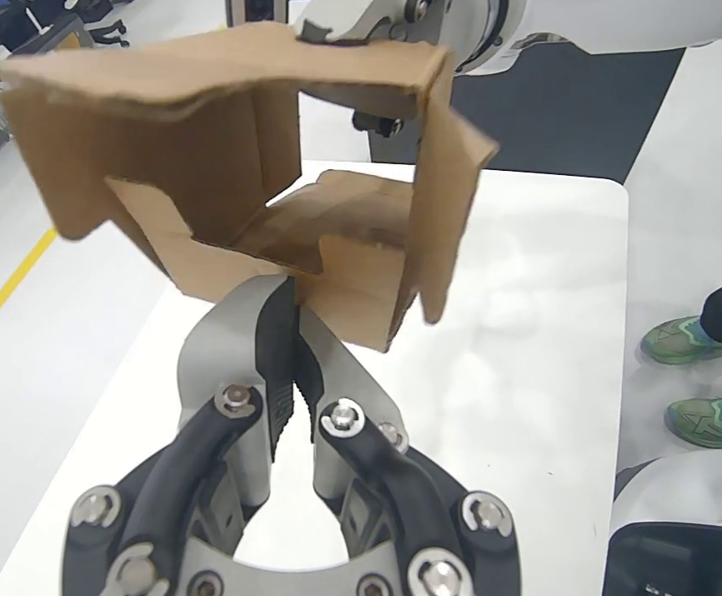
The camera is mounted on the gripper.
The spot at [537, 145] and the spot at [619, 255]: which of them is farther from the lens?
the spot at [537, 145]

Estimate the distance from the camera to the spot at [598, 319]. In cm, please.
47.9 centimeters

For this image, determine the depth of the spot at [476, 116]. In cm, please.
116.2 centimeters

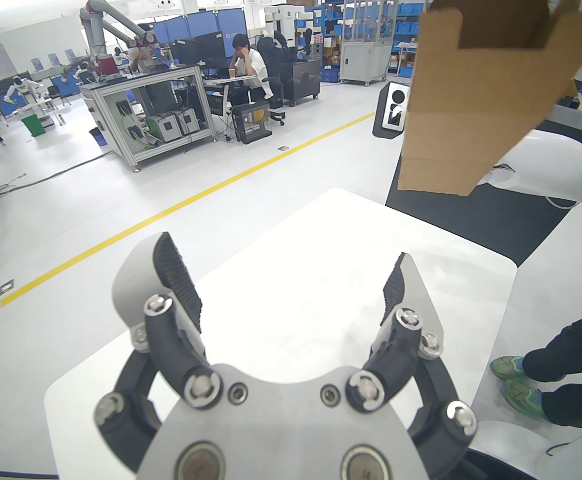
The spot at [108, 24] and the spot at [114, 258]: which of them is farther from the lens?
the spot at [108, 24]

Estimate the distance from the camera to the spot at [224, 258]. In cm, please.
152.9 centimeters

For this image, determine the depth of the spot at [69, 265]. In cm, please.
159.3 centimeters

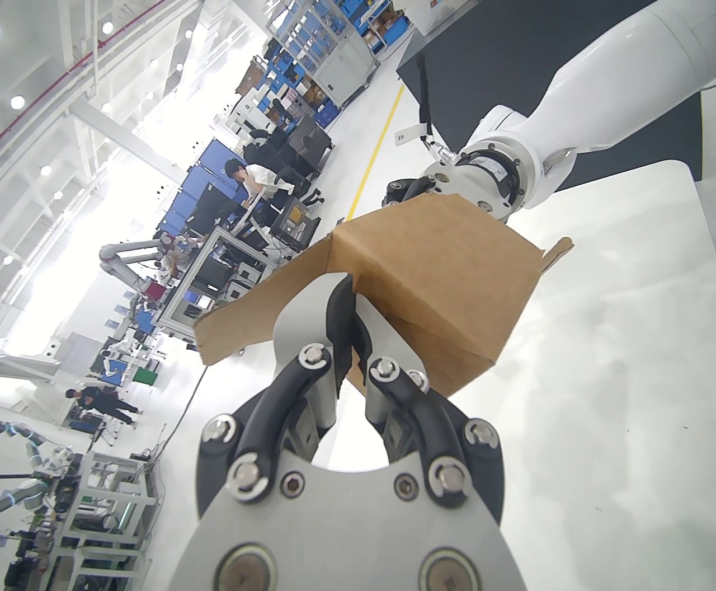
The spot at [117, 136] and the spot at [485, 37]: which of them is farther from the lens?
the spot at [117, 136]

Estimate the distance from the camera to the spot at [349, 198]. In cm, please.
294.3 centimeters

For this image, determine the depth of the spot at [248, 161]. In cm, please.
343.9 centimeters

